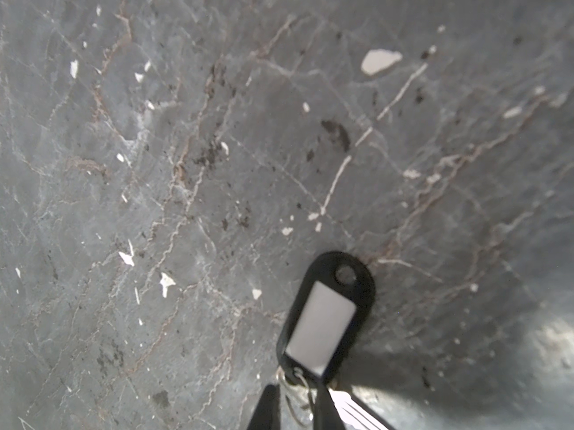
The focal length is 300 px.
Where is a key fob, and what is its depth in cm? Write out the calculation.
Position in the image: (334, 301)
Edges: (298, 384), (353, 256)
Apparent span = sqrt((353 - 298)**2 + (384 - 256)**2) = 139 px
True span ~ 4.6 cm
Distance = focal length * true span / apparent span = 300 * 4.6 / 139 = 9.9 cm
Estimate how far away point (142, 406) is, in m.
0.159
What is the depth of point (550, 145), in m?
0.063
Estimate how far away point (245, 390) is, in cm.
12.1
